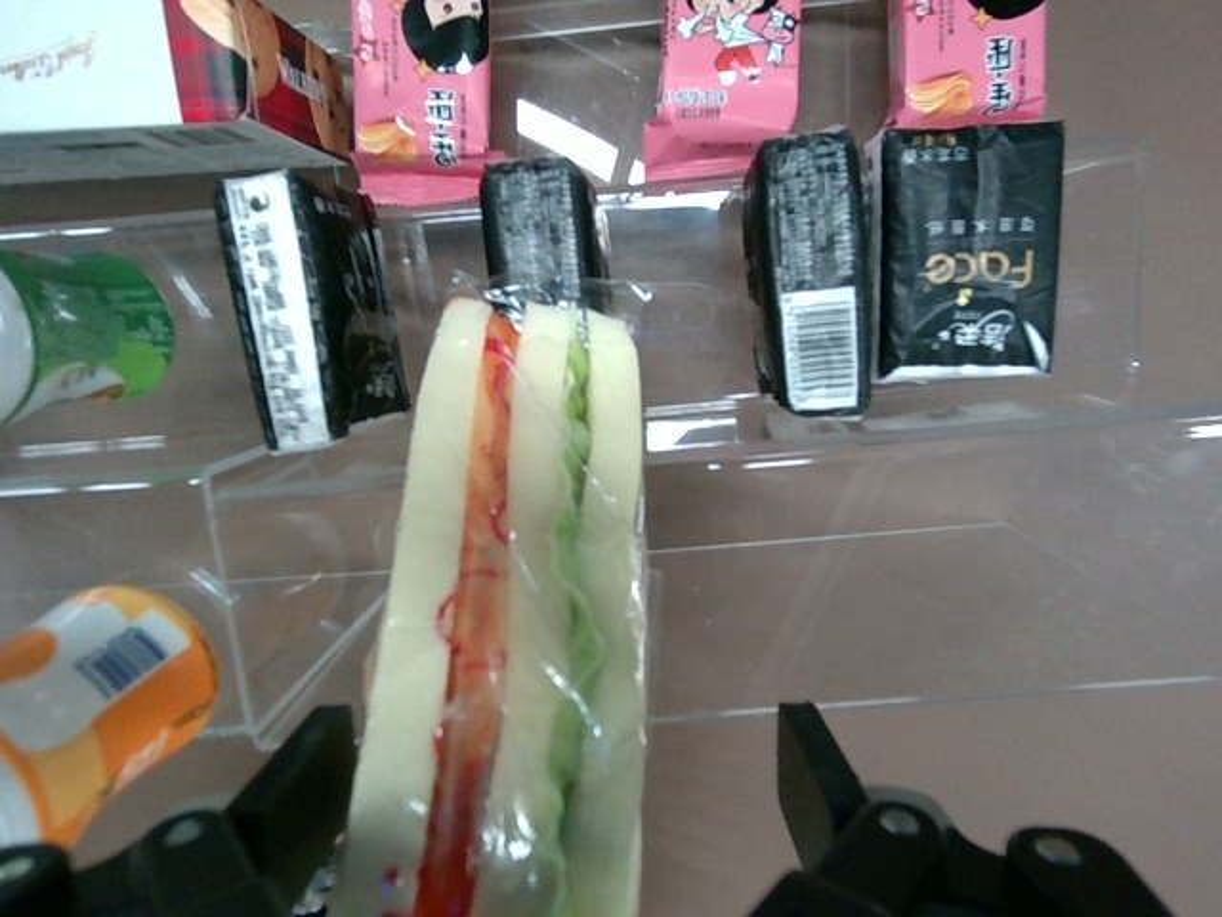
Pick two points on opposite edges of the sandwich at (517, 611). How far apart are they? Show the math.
Physical span ~ 4.8 cm
Edges: (389, 606), (643, 616)
Span in pixels = sqrt((643 - 389)**2 + (616 - 606)**2) = 254 px
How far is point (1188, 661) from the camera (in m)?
0.353
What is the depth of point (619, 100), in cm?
31.3
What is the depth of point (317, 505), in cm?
30.1
